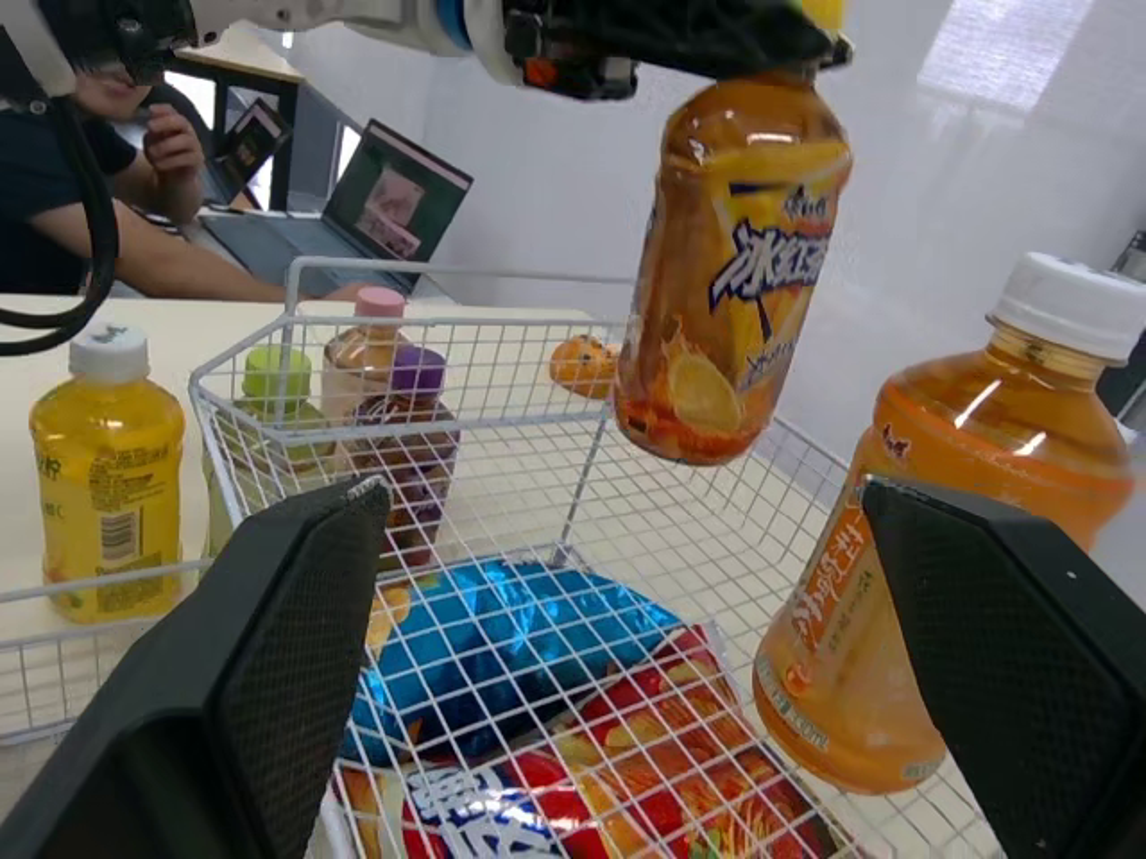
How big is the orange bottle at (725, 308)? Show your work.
True size: about 12.3 cm
Opposite edges: (694, 464), (773, 72)
Size in the image = sqrt((773 - 694)^2 + (464 - 72)^2) = 400 px
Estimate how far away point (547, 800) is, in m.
0.252
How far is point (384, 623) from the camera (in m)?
0.284
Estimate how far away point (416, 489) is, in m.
0.385
